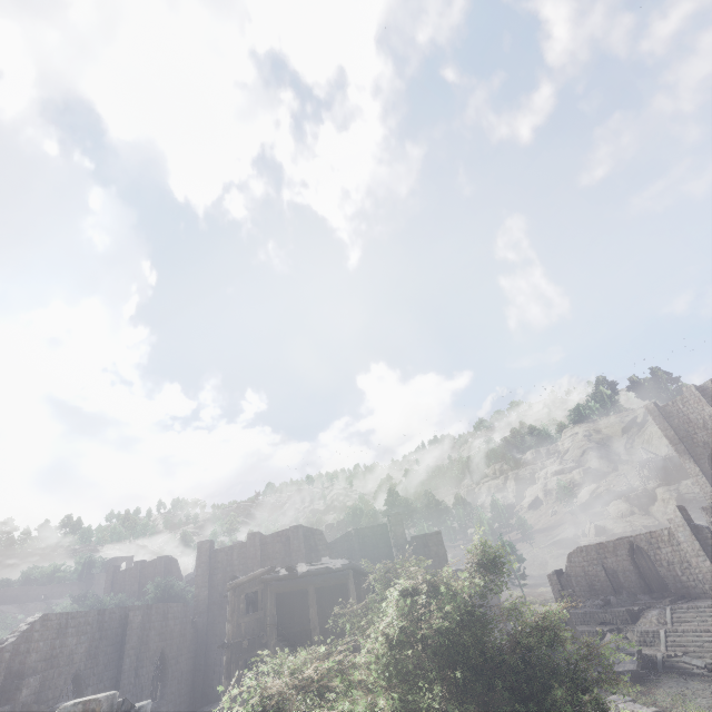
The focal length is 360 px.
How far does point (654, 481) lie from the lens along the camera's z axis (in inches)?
2808

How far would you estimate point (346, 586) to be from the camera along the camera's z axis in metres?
22.3

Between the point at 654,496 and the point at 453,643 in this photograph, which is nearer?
the point at 453,643

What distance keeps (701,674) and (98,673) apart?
118 ft

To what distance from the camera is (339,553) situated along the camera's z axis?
139 ft

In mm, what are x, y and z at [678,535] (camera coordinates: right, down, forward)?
(26519, 14794, 29312)

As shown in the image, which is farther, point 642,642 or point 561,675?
point 642,642

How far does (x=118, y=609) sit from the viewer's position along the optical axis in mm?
23312

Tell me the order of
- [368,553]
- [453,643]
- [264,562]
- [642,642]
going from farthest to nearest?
[368,553]
[264,562]
[642,642]
[453,643]

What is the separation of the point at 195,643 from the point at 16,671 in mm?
17104

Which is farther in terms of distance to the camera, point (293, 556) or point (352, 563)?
point (293, 556)

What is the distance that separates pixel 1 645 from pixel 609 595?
145ft

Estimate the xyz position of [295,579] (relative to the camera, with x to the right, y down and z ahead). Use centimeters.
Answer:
(-349, 1283, 2048)

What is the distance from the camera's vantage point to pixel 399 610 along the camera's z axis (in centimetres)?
586

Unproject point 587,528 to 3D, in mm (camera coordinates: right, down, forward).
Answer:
(44469, 33165, 68250)

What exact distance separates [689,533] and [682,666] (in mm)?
10335

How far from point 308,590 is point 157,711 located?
16.7m

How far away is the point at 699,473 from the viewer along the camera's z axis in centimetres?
4347

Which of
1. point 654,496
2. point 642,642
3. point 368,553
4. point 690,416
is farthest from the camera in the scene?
point 654,496

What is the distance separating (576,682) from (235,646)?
59.8 feet

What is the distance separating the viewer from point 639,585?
3161 centimetres

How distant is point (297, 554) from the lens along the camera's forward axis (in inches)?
1332

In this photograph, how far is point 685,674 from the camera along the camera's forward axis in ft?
72.3
